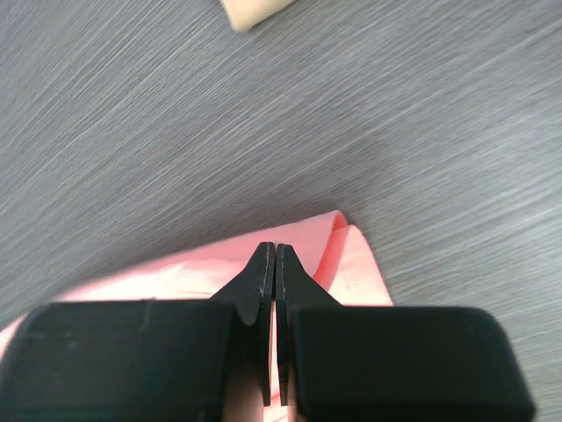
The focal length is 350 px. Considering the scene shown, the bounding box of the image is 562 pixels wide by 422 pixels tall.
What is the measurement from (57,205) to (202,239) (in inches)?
6.38

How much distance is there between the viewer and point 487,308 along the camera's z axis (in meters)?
0.210

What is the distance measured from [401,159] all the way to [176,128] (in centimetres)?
16.9

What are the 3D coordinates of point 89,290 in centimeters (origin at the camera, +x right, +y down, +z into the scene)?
(-18.3, 7.6, 32.3)

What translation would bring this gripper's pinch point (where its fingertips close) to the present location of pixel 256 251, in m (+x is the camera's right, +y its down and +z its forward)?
(-0.007, -0.002, -0.019)

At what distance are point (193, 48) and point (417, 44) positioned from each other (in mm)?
157

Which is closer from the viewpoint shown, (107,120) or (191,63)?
(191,63)

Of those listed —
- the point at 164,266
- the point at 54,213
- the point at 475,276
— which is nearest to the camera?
the point at 475,276

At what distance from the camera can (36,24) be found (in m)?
0.304

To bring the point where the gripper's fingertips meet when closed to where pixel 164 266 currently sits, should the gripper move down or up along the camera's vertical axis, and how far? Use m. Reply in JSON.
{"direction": "down", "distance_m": 0.029}

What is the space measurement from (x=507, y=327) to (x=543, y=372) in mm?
33

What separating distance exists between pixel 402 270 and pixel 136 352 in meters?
0.215

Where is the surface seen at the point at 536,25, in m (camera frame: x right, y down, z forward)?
(0.137, -0.100, 0.184)

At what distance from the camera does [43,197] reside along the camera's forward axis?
1.085ft

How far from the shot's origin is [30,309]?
0.360 meters

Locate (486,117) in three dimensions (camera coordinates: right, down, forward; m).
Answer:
(0.118, -0.054, 0.197)

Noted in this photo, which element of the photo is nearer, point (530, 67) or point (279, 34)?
point (530, 67)

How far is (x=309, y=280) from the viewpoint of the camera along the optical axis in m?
0.099

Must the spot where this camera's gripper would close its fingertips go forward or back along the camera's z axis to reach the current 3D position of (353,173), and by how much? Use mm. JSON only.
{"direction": "forward", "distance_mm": 78}

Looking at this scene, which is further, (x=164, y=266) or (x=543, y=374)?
(x=164, y=266)

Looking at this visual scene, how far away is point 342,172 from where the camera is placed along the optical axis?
22.9 cm

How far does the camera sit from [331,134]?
0.750ft

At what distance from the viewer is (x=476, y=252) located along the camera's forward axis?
20.8 cm

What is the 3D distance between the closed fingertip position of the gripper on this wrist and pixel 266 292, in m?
0.059

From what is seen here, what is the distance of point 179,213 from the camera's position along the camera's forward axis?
0.279 metres

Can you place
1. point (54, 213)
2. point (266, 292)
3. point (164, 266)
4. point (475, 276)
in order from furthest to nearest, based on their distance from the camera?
point (54, 213), point (164, 266), point (475, 276), point (266, 292)

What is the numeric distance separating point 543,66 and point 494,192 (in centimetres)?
7.2
